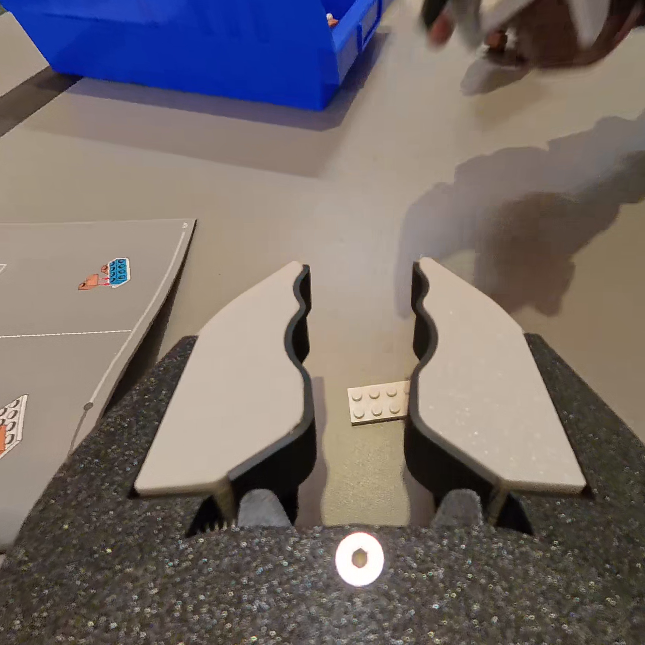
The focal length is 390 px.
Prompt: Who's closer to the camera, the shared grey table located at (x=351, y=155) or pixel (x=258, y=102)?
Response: shared grey table located at (x=351, y=155)

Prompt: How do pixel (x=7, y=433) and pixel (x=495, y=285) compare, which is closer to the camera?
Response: pixel (x=7, y=433)

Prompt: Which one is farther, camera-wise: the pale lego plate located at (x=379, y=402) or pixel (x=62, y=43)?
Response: pixel (x=62, y=43)

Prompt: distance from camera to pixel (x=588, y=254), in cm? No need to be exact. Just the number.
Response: 21

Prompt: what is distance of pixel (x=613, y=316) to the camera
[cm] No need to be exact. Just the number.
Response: 19

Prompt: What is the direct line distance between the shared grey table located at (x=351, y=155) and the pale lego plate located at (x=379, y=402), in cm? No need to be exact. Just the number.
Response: 19

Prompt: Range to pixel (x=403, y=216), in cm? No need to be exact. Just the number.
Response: 24

